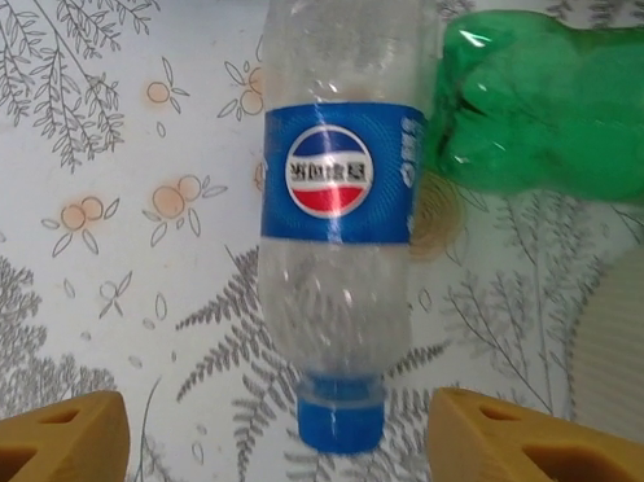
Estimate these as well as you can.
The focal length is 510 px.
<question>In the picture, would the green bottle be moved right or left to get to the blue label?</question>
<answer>left</answer>
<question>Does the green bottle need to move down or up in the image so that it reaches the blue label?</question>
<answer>down</answer>
